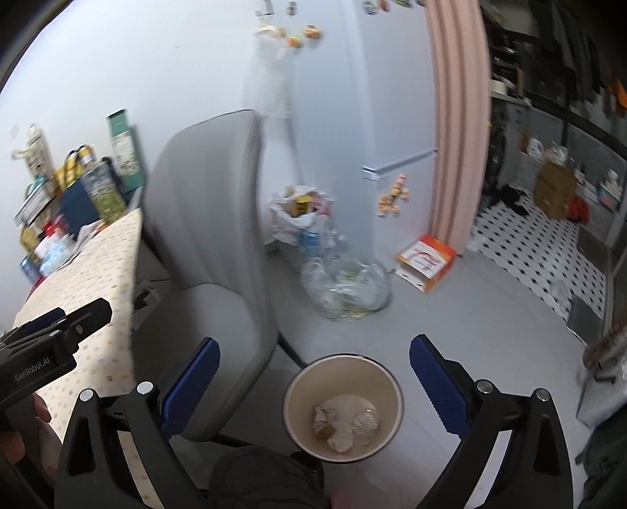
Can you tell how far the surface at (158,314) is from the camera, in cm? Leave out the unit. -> 63.3
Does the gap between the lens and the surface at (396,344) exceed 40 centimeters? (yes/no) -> Yes.
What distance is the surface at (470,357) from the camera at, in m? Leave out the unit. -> 0.793
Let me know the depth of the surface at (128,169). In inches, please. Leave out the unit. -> 27.8
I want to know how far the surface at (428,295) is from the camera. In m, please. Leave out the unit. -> 1.059
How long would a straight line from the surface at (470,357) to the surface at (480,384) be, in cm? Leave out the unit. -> 99.5
